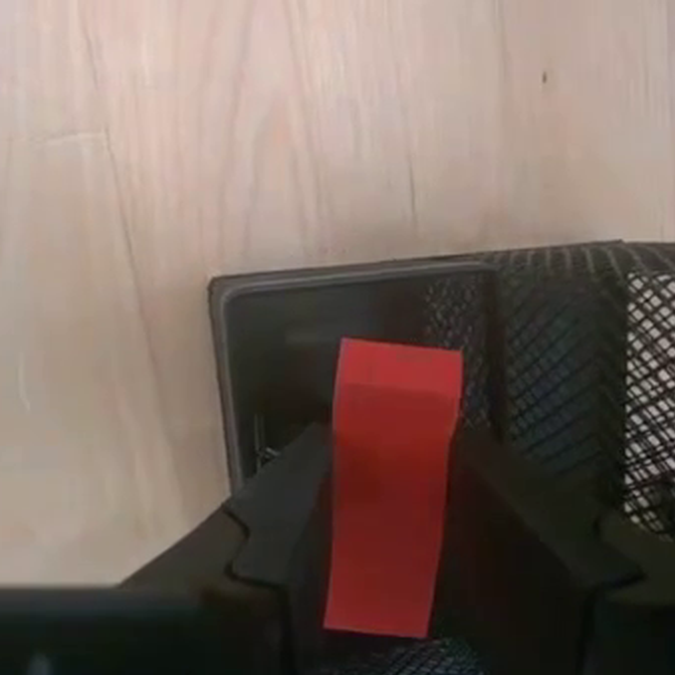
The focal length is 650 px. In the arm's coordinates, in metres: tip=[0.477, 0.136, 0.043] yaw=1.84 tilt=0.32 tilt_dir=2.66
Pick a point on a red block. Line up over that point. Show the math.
Red block: pixel (371, 514)
Spot straight below the gripper: (379, 467)
Offset right in the picture ≈ -0.004 m
Offset up in the picture ≈ -0.005 m
Picture right, in the arm's axes = (cos(yaw), sin(yaw)) = (cos(1.84), sin(1.84)) = (-0.266, 0.964)
Picture up, in the arm's axes = (-sin(yaw), cos(yaw)) = (-0.964, -0.266)
Move = offset right × picture right + offset up × picture up = -0.004 × (-0.266, 0.964) + (-0.005) × (-0.964, -0.266) = (0.006, -0.003) m
Target = tip + move = (0.477, 0.136) + (0.006, -0.003) = (0.483, 0.133) m
Distance to move = √(0.006² + (-0.003)²) = 0.007 m
Already lined up (within 0.02 m)? 0.007 < 0.02, so yes
